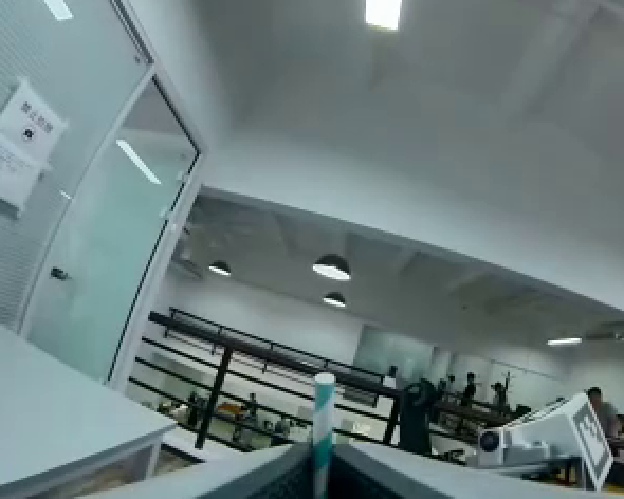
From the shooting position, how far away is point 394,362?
4.47 m

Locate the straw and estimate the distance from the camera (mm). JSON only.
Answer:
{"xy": [322, 415], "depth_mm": 92}

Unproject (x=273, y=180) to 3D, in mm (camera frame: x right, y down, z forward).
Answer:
(-328, -597, 2748)

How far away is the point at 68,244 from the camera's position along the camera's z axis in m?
1.58

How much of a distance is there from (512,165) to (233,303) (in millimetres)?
4080

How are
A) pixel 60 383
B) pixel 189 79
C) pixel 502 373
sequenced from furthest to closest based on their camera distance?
pixel 502 373, pixel 189 79, pixel 60 383

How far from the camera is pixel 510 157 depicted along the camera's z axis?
274.3cm

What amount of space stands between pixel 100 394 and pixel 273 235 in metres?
4.17

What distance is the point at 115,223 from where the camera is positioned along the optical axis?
6.424 ft

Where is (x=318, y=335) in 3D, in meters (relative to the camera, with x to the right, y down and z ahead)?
(0.091, 1.262, 4.566)

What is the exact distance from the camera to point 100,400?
2.680ft

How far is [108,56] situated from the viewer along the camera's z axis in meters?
1.42

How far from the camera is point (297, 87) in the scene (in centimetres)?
308.4

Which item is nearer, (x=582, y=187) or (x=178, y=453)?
(x=178, y=453)

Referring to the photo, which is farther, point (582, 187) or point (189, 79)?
point (582, 187)

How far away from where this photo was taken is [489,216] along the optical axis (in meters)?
2.56

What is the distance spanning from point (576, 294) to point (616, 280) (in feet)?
1.87

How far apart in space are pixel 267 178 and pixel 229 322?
2.74 metres
